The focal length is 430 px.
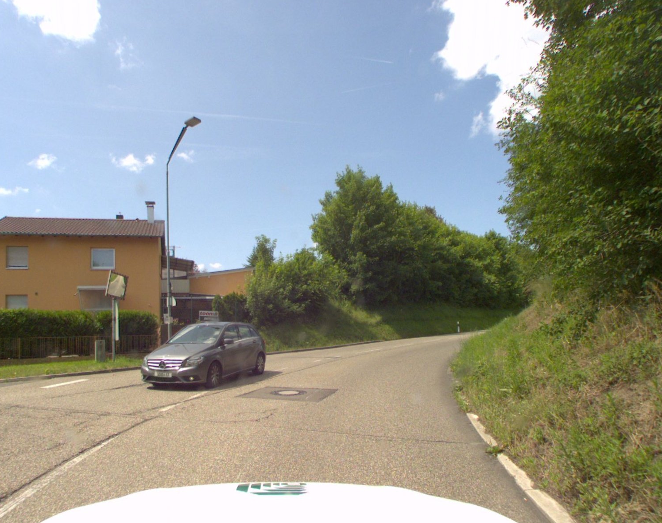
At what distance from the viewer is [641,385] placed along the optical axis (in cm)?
357

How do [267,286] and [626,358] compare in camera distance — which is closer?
[626,358]

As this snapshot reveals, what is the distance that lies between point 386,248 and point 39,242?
30.5 metres

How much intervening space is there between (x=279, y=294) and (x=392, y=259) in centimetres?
2163

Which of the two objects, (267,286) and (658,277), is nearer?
(658,277)

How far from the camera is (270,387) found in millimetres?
9359

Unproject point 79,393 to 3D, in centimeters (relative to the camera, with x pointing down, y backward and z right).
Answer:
(275, -824, -539)

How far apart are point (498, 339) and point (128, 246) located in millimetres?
20778

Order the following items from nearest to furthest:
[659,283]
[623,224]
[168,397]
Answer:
[659,283], [623,224], [168,397]

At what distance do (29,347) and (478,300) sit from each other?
5160 cm

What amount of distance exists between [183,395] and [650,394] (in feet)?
24.0

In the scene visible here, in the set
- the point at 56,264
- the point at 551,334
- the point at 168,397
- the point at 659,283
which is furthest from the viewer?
the point at 56,264

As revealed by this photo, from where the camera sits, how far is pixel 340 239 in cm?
3762

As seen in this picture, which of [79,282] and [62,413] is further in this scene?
[79,282]

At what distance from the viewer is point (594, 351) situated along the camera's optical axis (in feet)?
17.4

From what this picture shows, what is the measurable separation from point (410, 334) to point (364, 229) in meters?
9.53

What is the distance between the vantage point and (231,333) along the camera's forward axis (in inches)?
453

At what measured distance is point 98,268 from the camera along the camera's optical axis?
914 inches

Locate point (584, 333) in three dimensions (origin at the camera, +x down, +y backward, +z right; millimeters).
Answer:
(892, -5654, 2991)

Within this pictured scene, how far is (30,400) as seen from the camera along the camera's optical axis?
7.22 m

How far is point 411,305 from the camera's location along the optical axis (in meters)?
44.4

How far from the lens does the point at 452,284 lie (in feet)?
169

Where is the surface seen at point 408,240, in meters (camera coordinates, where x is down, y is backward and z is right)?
(-1.57, -38.04, 6.12)
